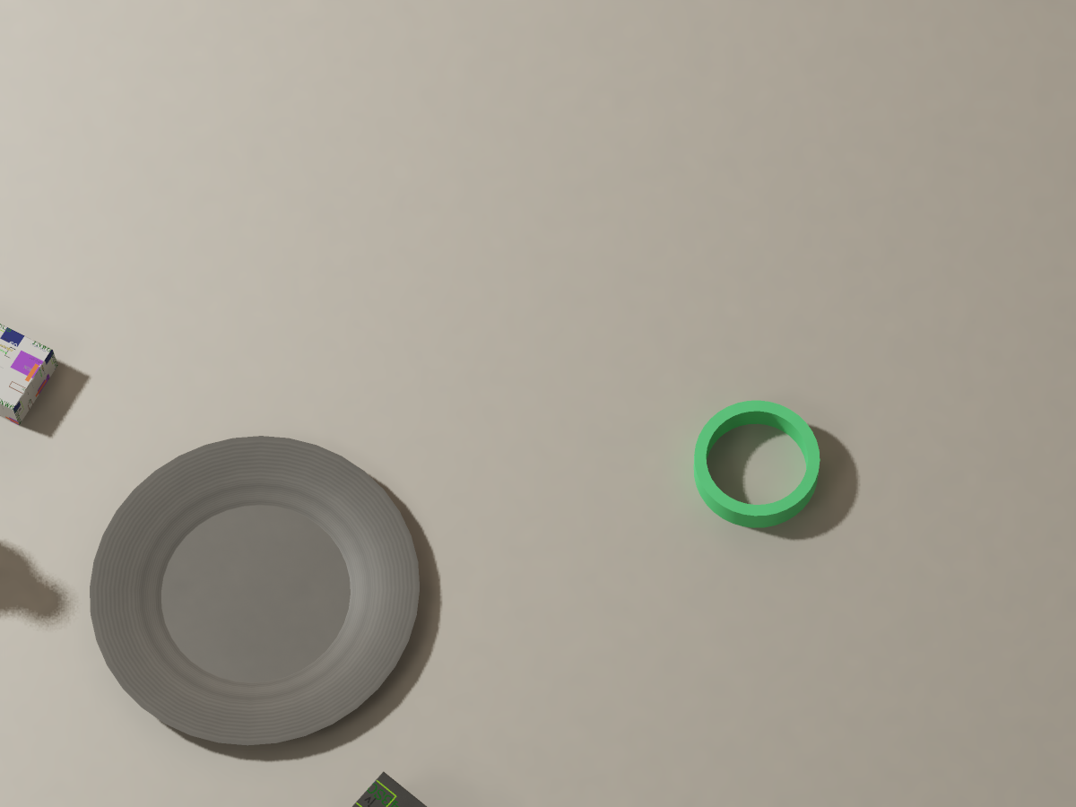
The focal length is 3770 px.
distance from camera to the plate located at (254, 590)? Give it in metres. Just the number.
2.80
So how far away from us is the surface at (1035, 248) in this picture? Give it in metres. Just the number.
2.91
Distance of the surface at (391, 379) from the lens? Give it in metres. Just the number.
2.87
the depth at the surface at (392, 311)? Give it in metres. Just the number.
2.90
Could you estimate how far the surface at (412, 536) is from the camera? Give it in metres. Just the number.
2.82
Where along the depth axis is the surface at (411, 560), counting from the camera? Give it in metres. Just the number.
2.80
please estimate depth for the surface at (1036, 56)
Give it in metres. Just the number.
2.97
